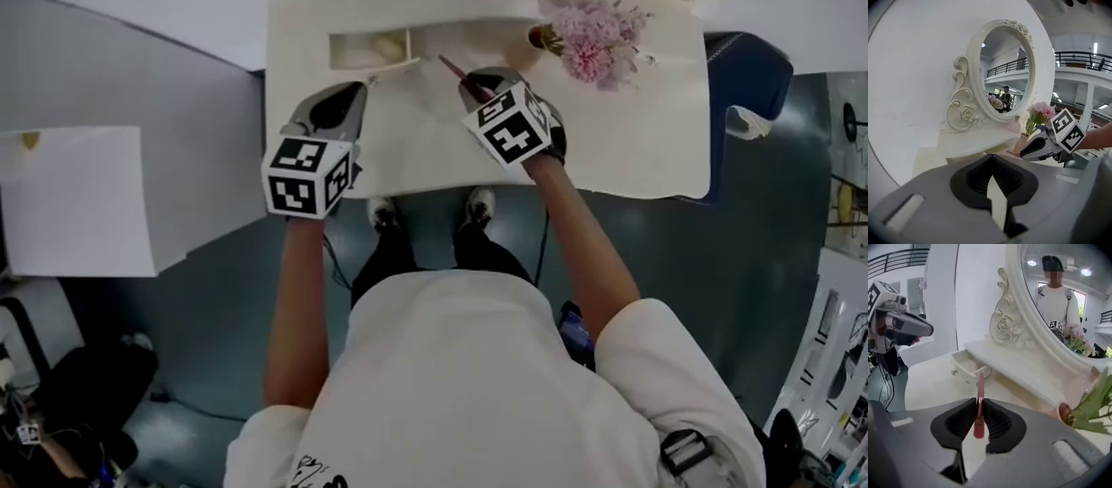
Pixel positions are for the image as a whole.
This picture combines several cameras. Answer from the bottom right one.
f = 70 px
Ranking the point at [1041, 383] and the point at [1029, 372] by distance from the camera, which comes out farther?
[A] the point at [1041, 383]
[B] the point at [1029, 372]
Answer:
[B] the point at [1029, 372]
Ranking the point at [1019, 376] and the point at [1027, 364] by distance from the camera, which comes out farther?
[A] the point at [1019, 376]
[B] the point at [1027, 364]
Answer:
[B] the point at [1027, 364]
Ranking the point at [954, 386] and the point at [954, 398] by distance from the camera, which comes out farther?
[A] the point at [954, 398]
[B] the point at [954, 386]
Answer:
[B] the point at [954, 386]
Range to the point at [1036, 328]?
[A] 0.11 m
[B] 0.18 m
Answer:
[B] 0.18 m
